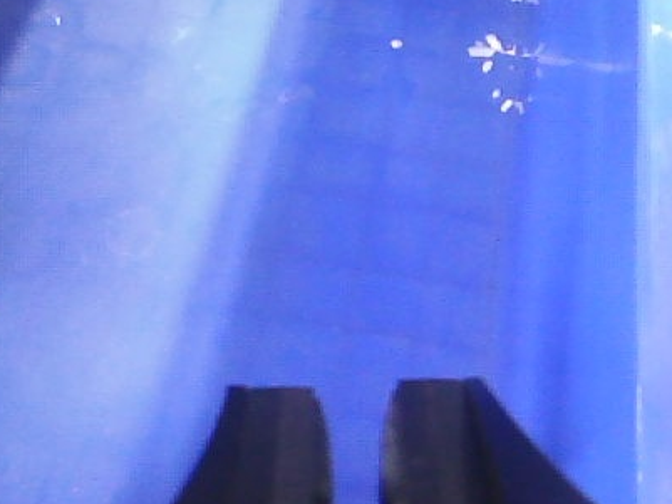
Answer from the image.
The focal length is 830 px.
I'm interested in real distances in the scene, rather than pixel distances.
dist the spot at pixel column 183, row 364 to the spot at pixel column 421, row 201? Round it. Write numbers in words. Thirteen centimetres
depth from camera for the spot at pixel column 183, row 364
Round it. Write numbers in words. Thirty-three centimetres
which is deeper the spot at pixel column 421, row 201 or the spot at pixel column 647, row 275 The spot at pixel column 421, row 201
Who is nearer to the camera, the spot at pixel column 625, row 166 or the spot at pixel column 580, row 414? The spot at pixel column 625, row 166
distance the spot at pixel column 310, row 15 and the spot at pixel column 647, row 275
Round it. Write numbers in words. Thirty centimetres
